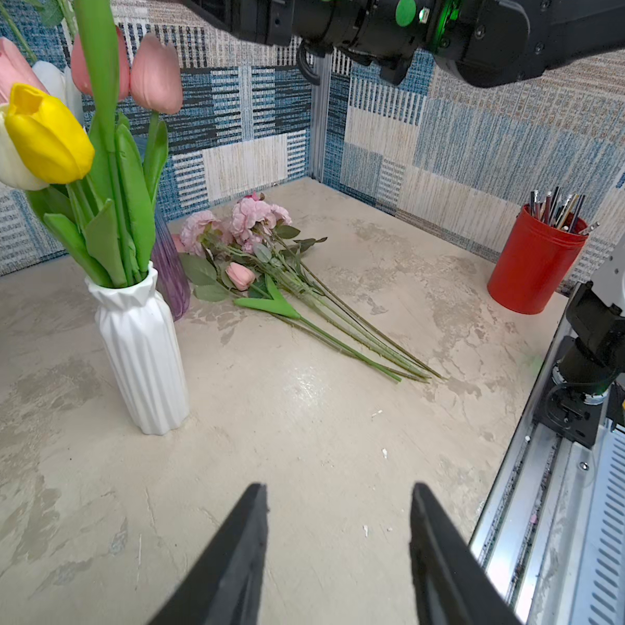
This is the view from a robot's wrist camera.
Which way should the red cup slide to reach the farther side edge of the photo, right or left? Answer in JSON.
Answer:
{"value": "left"}
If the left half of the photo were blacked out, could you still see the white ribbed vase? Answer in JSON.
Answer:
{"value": "no"}
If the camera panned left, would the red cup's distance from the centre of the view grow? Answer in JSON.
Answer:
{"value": "yes"}
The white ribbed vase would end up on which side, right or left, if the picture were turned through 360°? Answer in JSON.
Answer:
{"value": "left"}
